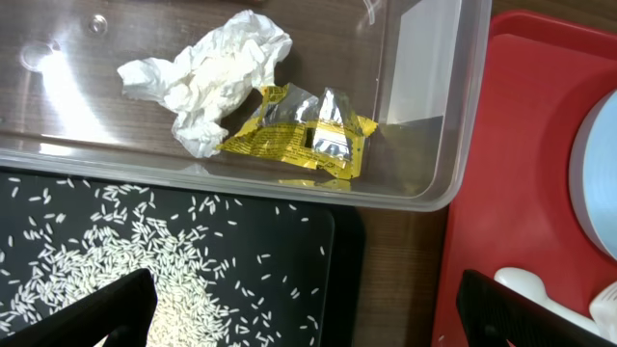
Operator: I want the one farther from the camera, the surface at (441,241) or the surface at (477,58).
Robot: the surface at (441,241)
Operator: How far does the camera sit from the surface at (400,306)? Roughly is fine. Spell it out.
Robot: twenty-six centimetres
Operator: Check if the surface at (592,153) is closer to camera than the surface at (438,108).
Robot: no
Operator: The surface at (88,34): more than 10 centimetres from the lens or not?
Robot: yes
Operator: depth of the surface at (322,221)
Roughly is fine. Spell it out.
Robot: twenty-four centimetres
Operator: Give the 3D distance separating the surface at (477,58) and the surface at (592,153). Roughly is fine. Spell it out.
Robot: twenty-two centimetres
